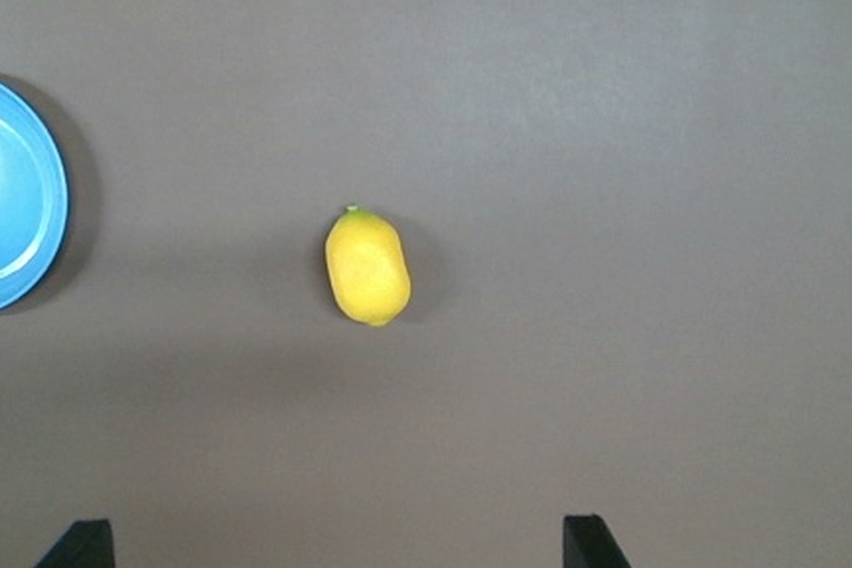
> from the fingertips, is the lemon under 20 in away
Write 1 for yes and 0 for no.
1
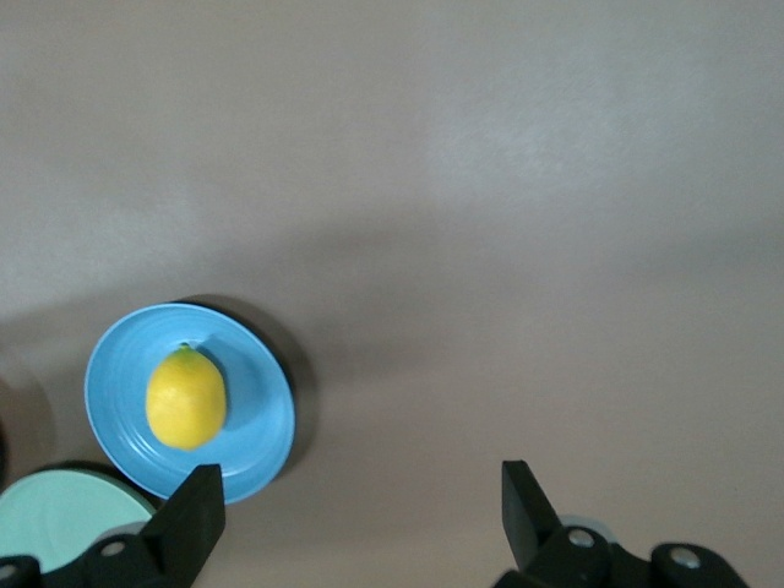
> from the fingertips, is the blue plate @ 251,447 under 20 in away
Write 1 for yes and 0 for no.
1
